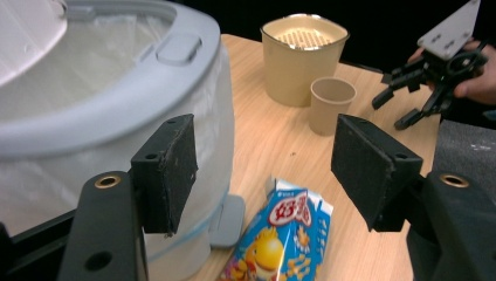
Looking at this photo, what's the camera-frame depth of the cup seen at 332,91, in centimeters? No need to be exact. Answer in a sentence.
The distance between the lens and the cup seen at 332,91 is 45 cm.
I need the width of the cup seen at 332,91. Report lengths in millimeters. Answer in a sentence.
The cup seen at 332,91 has a width of 56 mm.
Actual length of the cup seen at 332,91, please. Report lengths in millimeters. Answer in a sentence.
The physical length of the cup seen at 332,91 comes to roughly 100 mm.
